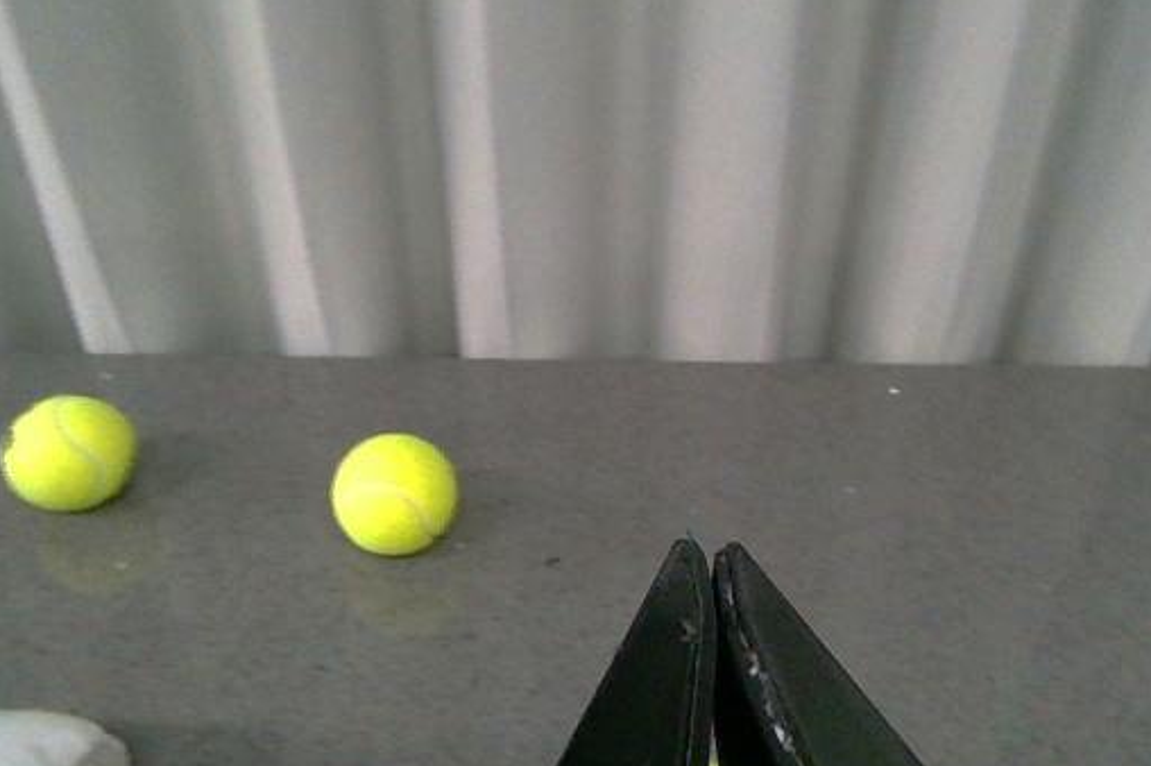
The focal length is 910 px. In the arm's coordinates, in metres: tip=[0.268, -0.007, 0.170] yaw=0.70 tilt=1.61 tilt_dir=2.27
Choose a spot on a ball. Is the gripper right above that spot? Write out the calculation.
Ball: at (395, 488)
Going straight down, the gripper lands: below the picture
Gap right in the picture ~ -0.129 m
Gap up in the picture ~ 0.319 m
Picture right, in the arm's axes = (cos(yaw), sin(yaw)) = (cos(0.70), sin(0.70)) = (0.765, 0.644)
Picture up, in the arm's axes = (-sin(yaw), cos(yaw)) = (-0.644, 0.765)
Move = gap right * picture right + gap up * picture up = -0.129 * (0.765, 0.644) + 0.319 * (-0.644, 0.765) = (-0.304, 0.161) m
New position = tip + move = (0.268, -0.007) + (-0.304, 0.161) = (-0.036, 0.154) m
Distance to move = sqrt((-0.304)**2 + 0.161**2) = 0.344 m
Lined up (within 0.02 m)? 0.344 >= 0.02, so no
